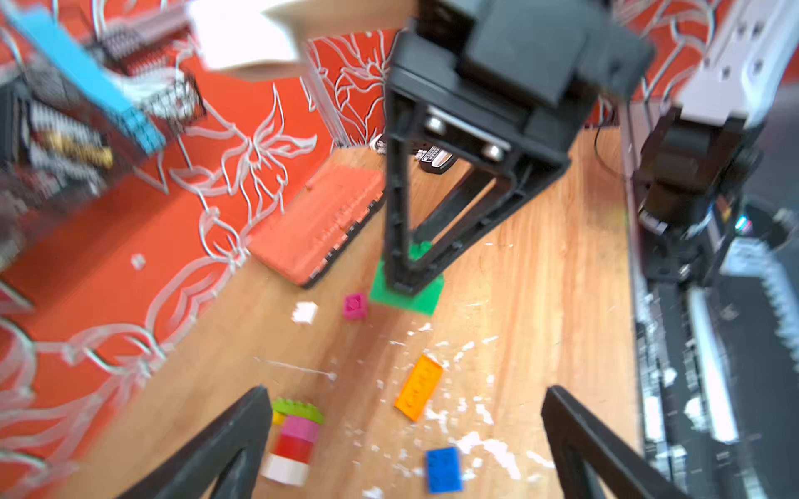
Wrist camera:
Input: Rotate this image 180 degrees: would the orange brick at (425, 375) then appear lower than the blue brick at (442, 460)?
[A] yes
[B] no
Output: [A]
Input: Reading the picture as a north-up map, is the orange brick at (425, 375) further north than the blue brick at (442, 460)?
[A] yes
[B] no
Output: [A]
